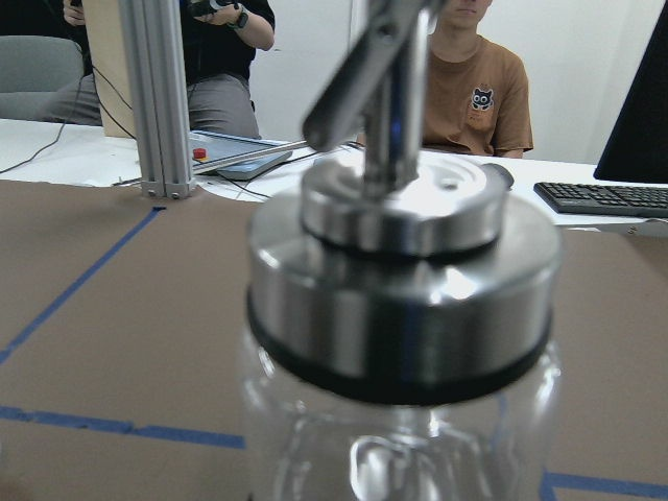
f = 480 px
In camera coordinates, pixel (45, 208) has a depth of 61.8 centimeters.
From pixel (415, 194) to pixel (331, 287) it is 8.7 centimeters.
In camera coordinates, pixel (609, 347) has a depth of 42.6 centimeters.
